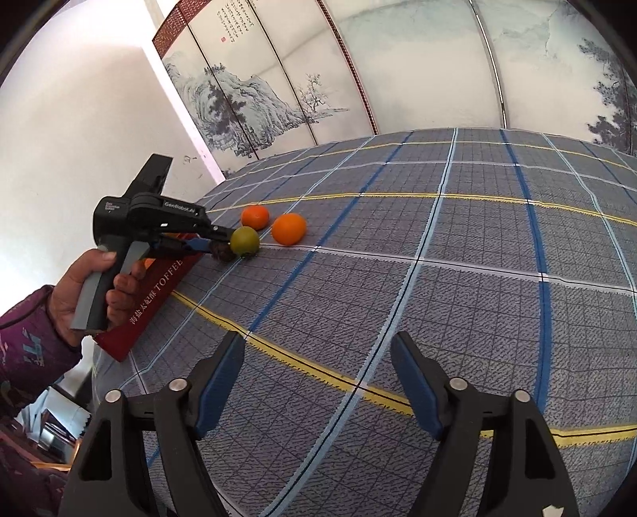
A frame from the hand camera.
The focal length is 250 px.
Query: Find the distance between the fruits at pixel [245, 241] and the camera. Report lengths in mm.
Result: approximately 271 mm
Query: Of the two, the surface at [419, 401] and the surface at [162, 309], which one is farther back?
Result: the surface at [162, 309]
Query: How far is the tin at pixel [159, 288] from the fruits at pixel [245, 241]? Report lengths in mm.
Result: approximately 155 mm
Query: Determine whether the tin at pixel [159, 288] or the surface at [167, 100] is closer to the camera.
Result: the tin at pixel [159, 288]
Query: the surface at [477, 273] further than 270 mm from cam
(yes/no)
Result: no
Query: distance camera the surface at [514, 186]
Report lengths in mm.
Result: approximately 202 mm
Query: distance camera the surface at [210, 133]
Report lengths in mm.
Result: approximately 1530 mm
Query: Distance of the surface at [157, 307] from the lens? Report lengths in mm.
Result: approximately 292 mm
